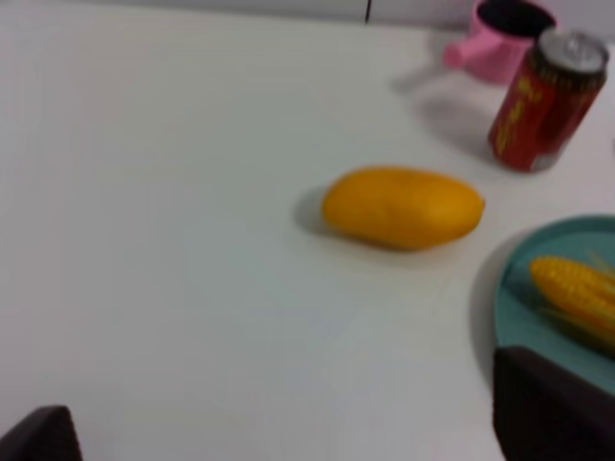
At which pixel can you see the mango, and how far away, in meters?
(404,206), 0.434 meters

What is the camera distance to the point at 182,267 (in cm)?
44.5

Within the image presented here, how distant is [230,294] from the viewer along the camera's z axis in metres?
0.43

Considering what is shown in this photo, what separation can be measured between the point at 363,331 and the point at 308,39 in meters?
0.39

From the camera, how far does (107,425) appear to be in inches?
14.28

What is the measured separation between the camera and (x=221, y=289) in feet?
1.43

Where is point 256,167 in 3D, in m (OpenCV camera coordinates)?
(-0.051, -0.060, 0.524)

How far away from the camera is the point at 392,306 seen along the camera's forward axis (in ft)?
1.44

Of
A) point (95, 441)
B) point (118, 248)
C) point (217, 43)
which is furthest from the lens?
point (217, 43)

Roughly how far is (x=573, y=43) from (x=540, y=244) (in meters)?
0.16

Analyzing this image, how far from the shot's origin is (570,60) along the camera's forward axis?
1.498 ft

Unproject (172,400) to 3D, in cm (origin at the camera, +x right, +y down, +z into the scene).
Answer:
(-9.0, 10.7, 37.6)

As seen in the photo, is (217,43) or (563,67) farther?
(217,43)

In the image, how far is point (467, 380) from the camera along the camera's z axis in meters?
0.40

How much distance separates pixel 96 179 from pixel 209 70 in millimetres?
187

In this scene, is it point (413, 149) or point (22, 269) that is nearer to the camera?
point (22, 269)

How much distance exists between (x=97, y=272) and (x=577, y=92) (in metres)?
0.39

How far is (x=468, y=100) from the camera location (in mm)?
618
